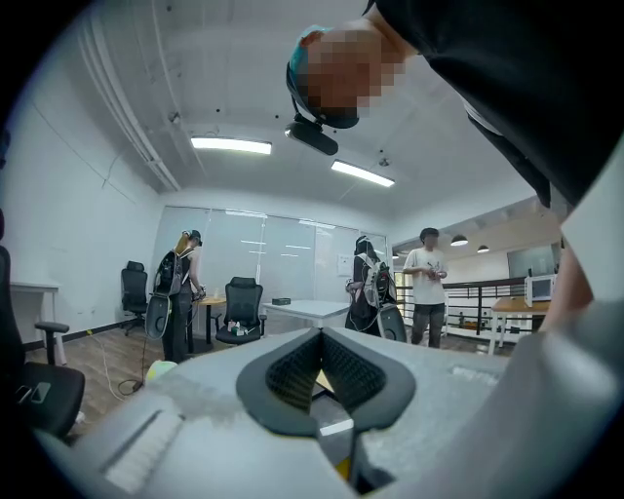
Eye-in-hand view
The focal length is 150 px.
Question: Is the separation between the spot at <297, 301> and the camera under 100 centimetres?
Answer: nope

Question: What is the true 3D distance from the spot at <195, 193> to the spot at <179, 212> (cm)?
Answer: 46.5 centimetres

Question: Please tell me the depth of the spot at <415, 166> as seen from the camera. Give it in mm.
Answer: 2518 millimetres

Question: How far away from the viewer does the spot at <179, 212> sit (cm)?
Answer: 207.9 centimetres

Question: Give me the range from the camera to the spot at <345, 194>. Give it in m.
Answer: 3.209 metres

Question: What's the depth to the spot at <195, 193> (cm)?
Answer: 221.6 centimetres

